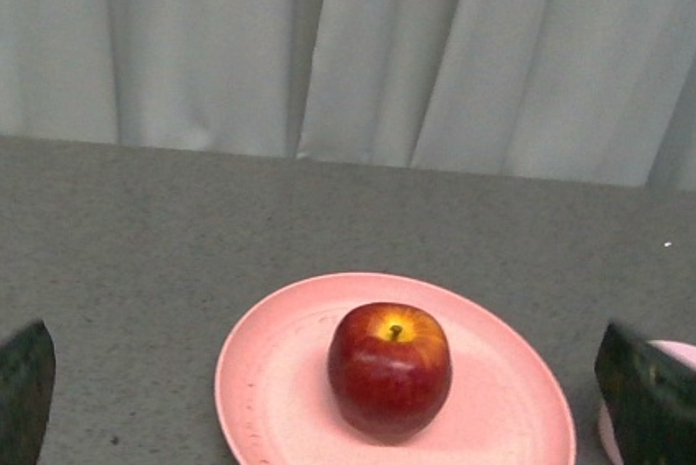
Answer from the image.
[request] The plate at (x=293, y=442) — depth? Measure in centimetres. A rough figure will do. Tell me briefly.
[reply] The range from the camera to the plate at (x=293, y=442) is 41 cm.
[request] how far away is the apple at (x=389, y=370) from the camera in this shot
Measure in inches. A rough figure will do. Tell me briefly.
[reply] In camera coordinates, the apple at (x=389, y=370) has a depth of 15 in.
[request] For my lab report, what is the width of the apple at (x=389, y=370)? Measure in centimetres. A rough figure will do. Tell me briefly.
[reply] The width of the apple at (x=389, y=370) is 7 cm.
